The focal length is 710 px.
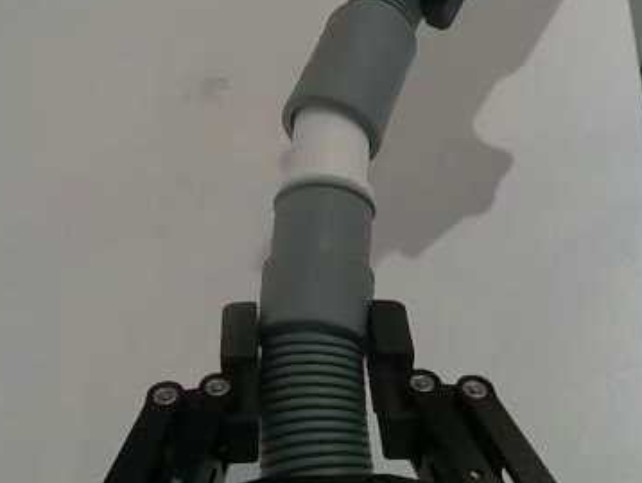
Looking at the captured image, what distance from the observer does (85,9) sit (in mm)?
445

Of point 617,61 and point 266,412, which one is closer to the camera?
point 266,412

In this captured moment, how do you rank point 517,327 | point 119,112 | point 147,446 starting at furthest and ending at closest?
point 119,112 → point 517,327 → point 147,446

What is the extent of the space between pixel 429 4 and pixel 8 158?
0.842 ft

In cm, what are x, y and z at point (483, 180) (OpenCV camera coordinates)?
(7.0, -2.7, 31.1)

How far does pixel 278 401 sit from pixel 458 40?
0.899ft

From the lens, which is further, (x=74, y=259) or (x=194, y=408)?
(x=74, y=259)

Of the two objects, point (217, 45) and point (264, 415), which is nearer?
point (264, 415)

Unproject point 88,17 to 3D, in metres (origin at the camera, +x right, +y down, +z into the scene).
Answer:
(-0.147, -0.142, 0.439)

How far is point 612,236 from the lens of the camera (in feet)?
0.939

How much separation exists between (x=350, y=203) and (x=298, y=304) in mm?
30

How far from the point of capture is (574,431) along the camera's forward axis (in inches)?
9.67

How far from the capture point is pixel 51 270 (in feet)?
1.033

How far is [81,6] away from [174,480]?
0.400 m

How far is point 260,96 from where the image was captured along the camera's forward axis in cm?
37.0

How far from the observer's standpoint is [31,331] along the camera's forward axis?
0.968ft

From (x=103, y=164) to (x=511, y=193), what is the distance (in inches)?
7.85

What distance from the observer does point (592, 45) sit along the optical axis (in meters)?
0.351

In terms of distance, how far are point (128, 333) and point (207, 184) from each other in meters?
0.084

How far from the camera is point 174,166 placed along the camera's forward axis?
348 mm

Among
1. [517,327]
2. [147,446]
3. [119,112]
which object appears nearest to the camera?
[147,446]

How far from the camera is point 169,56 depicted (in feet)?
1.323

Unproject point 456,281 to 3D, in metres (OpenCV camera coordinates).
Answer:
(0.053, 0.016, 0.282)
